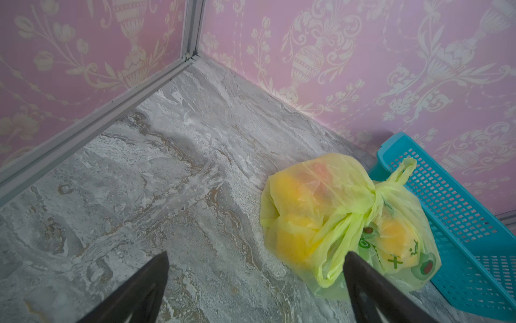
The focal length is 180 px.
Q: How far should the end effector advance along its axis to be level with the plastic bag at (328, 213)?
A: Roughly 130 mm
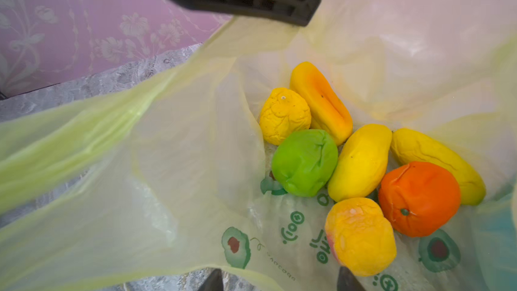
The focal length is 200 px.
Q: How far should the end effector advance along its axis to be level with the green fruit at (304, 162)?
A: Roughly 125 mm
